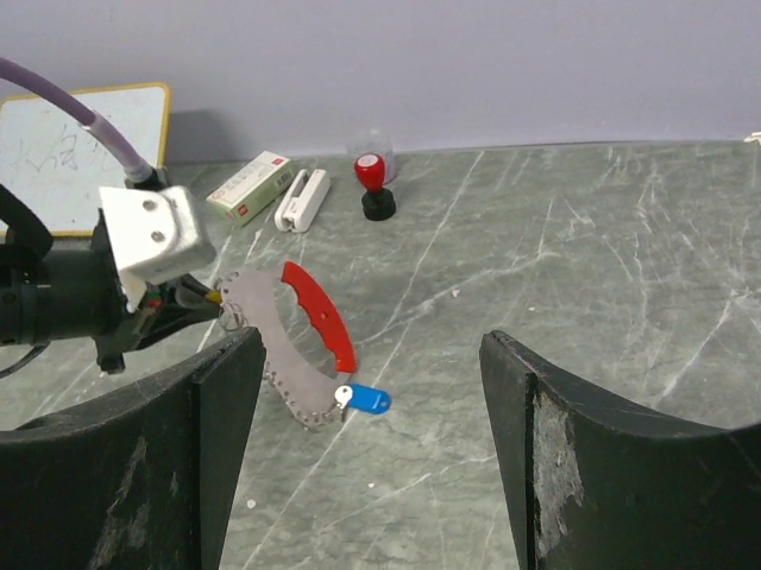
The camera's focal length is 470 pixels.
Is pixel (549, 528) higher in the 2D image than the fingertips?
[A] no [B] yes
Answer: A
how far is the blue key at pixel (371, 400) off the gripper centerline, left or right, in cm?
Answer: 1.3cm left
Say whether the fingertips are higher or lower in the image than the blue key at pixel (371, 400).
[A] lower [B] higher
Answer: B
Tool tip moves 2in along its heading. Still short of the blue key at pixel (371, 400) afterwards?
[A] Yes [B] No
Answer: A
